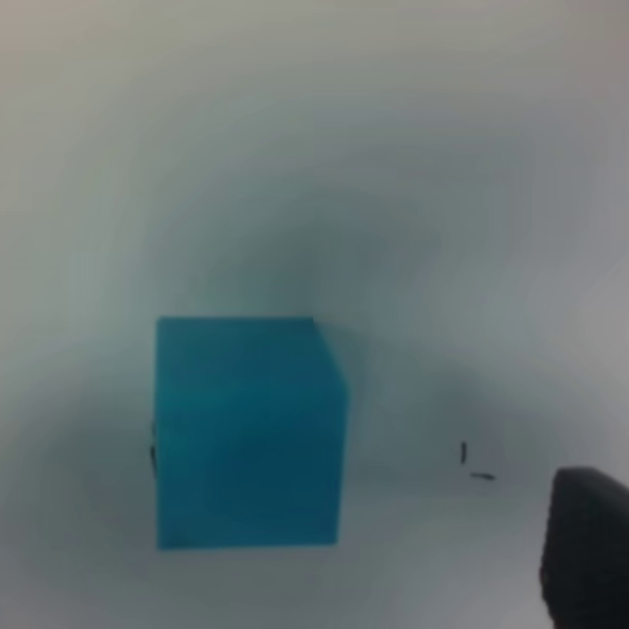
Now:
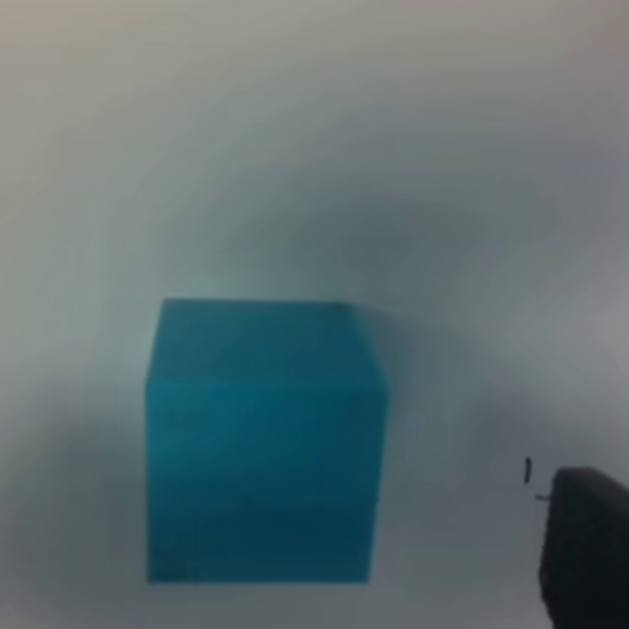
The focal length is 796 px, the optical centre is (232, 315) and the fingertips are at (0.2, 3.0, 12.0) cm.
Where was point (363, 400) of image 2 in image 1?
[329, 402]
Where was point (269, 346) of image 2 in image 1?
[250, 355]
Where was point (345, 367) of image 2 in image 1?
[314, 372]
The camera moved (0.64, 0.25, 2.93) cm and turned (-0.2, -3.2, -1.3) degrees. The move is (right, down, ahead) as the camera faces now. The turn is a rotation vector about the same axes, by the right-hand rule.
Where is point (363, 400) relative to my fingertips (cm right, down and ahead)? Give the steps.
Same point in image 1: (329, 402)
Lens distortion: small
With the camera's turn undone = (329, 402) rotated by (0.2, 3.2, 1.3) degrees = (372, 403)
Shift in x = 372 - 363 = 9 px, too small to triangulate
Depth by eye ≈ 12.9 cm
Right of the camera = (x - centre x) * depth / focal length = (363 - 232) * 12.9 / 796 = 2.1 cm
Down from the camera = (y - centre y) * depth / focal length = (400 - 315) * 12.9 / 796 = 1.4 cm
From the fingertips = (right, down, depth) - fingertips = (2.1, 1.4, 12.9) - (0.2, 3.0, 12.0) = (1.9, -1.6, 0.9) cm
Between the fingers? maybe
